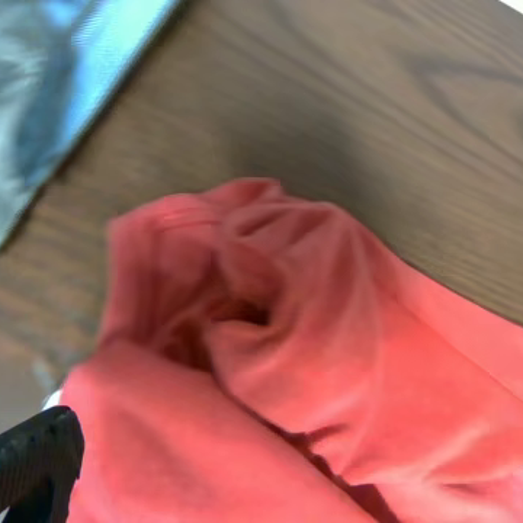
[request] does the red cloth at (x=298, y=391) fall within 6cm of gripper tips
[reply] no
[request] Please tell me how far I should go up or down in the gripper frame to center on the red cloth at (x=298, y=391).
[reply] down by 5.6cm
